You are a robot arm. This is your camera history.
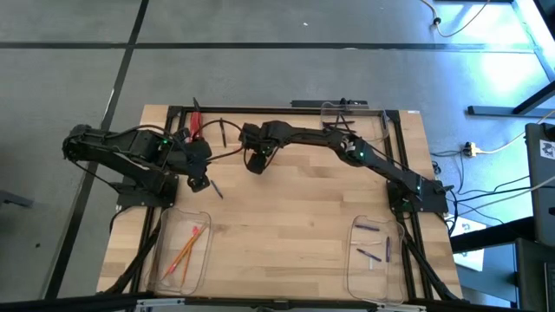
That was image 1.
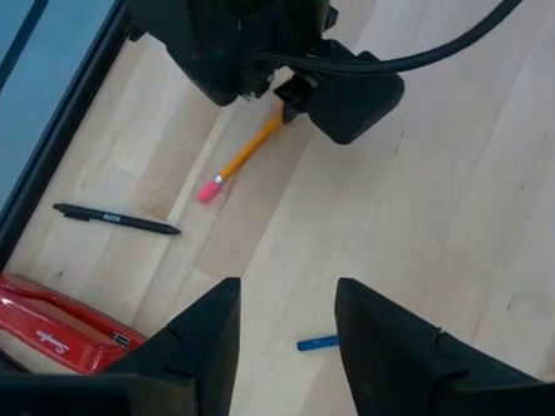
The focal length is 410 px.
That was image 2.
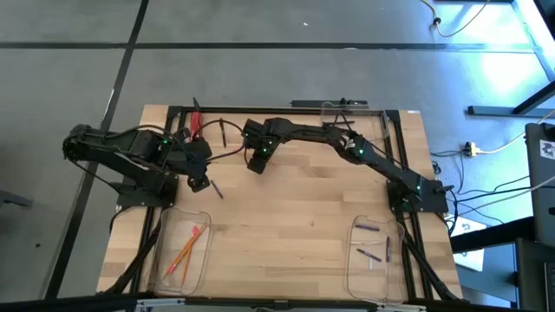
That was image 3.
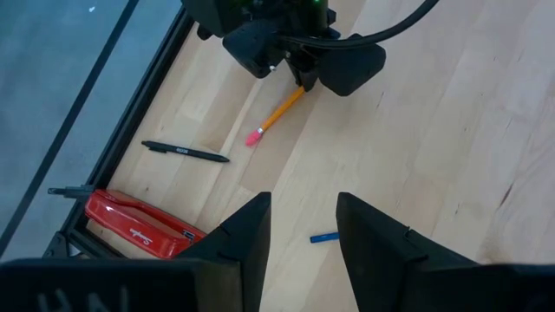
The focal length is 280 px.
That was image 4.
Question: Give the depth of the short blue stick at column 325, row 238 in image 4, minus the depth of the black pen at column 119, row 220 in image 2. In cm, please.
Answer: -6.6 centimeters.

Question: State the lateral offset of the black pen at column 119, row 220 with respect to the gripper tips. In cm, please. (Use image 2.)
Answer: Left by 14.4 centimeters.

